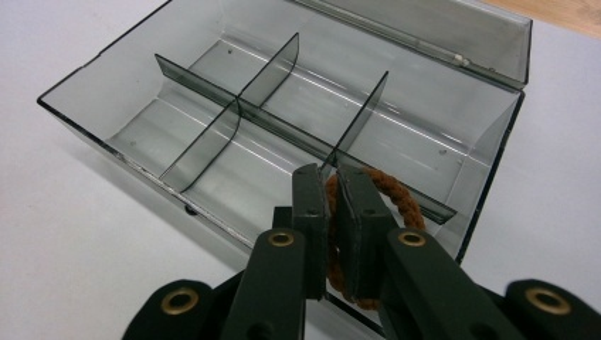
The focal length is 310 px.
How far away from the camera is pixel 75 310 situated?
13.5 centimetres

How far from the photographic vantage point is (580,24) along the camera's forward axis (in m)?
0.254

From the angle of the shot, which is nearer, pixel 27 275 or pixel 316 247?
pixel 316 247

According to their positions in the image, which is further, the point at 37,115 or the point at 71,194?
the point at 37,115

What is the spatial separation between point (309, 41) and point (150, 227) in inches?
5.39

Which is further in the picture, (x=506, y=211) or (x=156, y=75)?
(x=156, y=75)

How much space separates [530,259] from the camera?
0.475 ft

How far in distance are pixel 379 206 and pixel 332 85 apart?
5.04 inches

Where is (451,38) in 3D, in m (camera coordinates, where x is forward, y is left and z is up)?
(0.210, -0.105, 0.091)

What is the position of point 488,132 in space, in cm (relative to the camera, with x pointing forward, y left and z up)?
(15.3, -9.5, 1.9)

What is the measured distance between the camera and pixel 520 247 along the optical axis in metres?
0.148

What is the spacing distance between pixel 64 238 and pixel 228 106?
0.104 m

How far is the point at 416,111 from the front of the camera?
17.8 cm

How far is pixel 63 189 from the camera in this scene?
0.532 ft

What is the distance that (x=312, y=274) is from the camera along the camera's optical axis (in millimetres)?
78

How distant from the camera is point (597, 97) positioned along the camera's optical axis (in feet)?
0.627

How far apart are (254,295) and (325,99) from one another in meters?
0.149

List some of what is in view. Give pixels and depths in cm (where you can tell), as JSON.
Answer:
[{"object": "brown hair tie", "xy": [401, 196]}, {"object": "box", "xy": [107, 116], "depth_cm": 16.6}, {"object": "divider", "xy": [355, 119]}]
